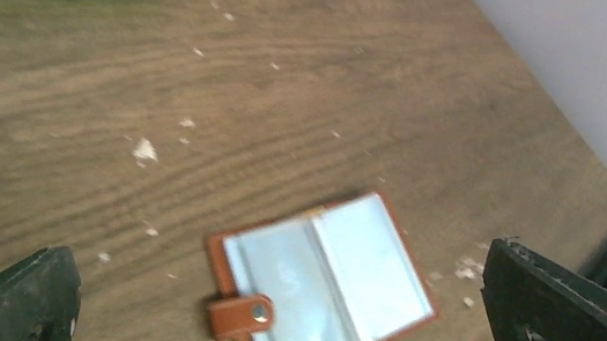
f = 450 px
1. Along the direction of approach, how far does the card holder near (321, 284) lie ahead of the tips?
Around 6.3 in.
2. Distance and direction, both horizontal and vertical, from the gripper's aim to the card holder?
1.1 in to the right, then 6.7 in down.
